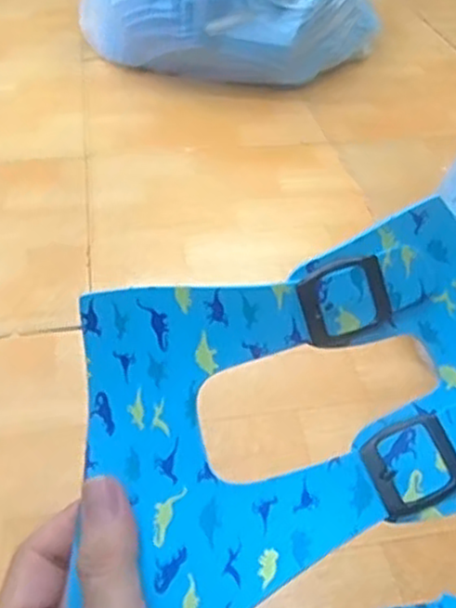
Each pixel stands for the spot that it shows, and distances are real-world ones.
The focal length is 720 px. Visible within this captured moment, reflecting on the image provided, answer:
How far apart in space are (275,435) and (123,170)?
0.550 meters

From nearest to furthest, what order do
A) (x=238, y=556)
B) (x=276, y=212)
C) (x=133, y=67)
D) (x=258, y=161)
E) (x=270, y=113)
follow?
(x=238, y=556) → (x=276, y=212) → (x=258, y=161) → (x=270, y=113) → (x=133, y=67)

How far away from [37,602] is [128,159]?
92.1 centimetres

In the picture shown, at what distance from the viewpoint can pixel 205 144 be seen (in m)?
1.162

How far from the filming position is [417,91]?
1.360m

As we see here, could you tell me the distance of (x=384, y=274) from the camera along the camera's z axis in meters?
0.264

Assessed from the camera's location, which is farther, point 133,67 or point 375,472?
point 133,67

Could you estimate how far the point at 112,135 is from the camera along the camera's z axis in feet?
3.878

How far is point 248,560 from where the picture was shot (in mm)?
255

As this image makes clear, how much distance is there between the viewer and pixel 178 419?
27.6 cm

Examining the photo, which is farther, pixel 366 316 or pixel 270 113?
pixel 270 113

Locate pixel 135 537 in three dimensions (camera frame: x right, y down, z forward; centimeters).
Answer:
(-3.3, 8.2, 26.4)

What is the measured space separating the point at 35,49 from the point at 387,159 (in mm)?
794

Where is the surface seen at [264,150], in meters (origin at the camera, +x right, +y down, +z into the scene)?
(0.059, -0.249, 1.160)

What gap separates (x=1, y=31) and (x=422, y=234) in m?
1.524

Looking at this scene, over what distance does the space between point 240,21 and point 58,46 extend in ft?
1.596

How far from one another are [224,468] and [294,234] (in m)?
0.387

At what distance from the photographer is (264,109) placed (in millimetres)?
1276

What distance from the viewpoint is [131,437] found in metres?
0.281

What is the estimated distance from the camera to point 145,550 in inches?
10.52

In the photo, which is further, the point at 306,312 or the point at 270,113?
the point at 270,113

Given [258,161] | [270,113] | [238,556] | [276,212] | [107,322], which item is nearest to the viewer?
[238,556]

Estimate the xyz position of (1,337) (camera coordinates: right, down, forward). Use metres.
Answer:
(-0.252, 0.036, 0.825)
